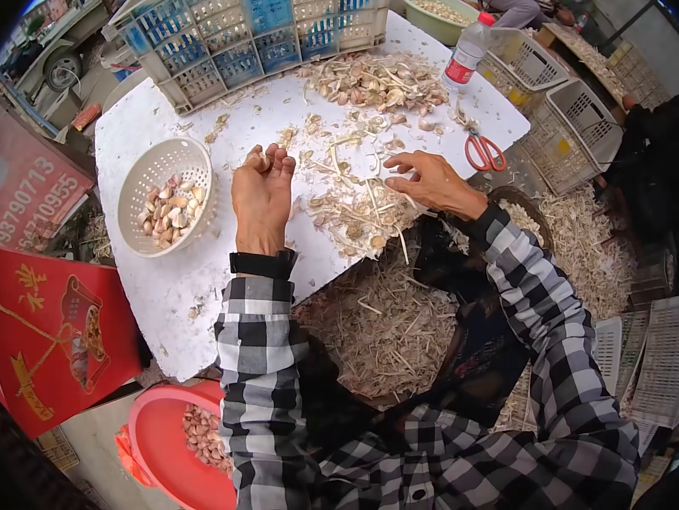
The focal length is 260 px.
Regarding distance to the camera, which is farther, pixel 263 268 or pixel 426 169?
pixel 426 169

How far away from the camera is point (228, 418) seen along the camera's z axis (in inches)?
8.07

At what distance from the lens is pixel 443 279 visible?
1.761 ft

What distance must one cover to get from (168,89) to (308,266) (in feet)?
1.508

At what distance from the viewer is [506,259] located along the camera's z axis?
0.261m

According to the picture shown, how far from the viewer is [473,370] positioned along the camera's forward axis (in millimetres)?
333

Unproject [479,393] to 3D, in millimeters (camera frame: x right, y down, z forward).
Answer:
(219, 222, 330)

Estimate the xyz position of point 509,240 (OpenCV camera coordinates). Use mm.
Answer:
(198, -16, 258)

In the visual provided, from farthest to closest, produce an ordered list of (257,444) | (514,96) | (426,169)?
(514,96), (426,169), (257,444)

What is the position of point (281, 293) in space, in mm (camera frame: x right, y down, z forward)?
(-58, 39, 257)

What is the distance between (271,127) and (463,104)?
42.4 cm

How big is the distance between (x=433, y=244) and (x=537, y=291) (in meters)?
0.424

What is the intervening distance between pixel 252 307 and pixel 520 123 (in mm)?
687

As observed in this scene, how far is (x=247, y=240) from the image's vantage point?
9.89 inches

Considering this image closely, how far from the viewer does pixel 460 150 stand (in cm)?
45.1

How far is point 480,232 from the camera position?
280 millimetres

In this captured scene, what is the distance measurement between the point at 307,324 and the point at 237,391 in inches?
18.47

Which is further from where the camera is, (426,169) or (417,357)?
(417,357)

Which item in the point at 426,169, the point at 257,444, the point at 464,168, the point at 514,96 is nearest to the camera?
the point at 257,444

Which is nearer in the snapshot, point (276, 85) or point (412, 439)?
point (412, 439)

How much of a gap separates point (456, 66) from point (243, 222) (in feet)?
1.743

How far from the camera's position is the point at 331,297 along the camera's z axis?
673 millimetres

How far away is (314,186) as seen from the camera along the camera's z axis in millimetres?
426
